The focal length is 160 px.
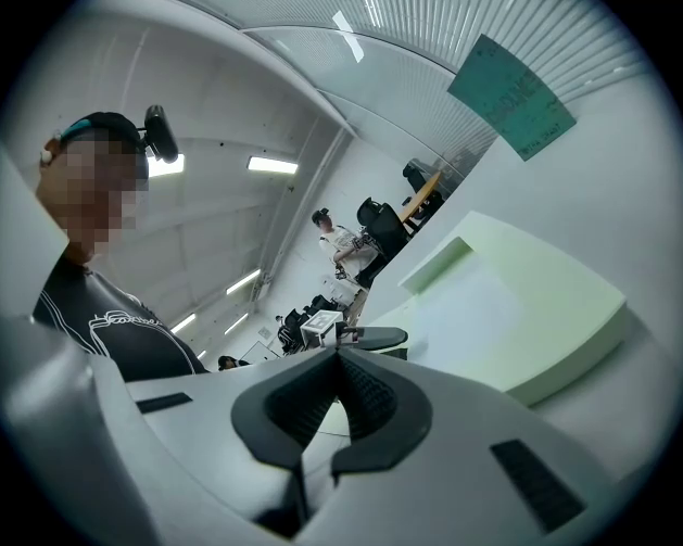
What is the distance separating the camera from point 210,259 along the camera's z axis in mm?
3526

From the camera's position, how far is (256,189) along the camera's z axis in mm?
3471

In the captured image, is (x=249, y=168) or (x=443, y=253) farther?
(x=249, y=168)

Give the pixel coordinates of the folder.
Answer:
(539, 310)

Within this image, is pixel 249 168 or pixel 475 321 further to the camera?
pixel 249 168

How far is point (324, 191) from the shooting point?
14.192 ft

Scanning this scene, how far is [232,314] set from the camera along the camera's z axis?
18.193 feet

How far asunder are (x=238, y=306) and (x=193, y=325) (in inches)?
73.51

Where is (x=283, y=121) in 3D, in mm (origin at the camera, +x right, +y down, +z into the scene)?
(-1206, -3176, 2567)

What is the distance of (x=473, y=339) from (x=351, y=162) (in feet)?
15.39

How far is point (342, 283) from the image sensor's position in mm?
5275

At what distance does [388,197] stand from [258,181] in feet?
10.51

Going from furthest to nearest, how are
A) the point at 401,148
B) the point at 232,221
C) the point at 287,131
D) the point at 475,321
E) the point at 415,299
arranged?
the point at 232,221 → the point at 287,131 → the point at 401,148 → the point at 415,299 → the point at 475,321

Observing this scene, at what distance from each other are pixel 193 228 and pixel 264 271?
3.07m

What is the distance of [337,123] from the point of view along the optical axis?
293.1 centimetres

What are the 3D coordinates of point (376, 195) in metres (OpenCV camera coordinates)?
(0.898, -1.989, 3.943)

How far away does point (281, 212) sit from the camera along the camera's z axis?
437.5 cm

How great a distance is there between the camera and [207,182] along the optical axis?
7.529 ft
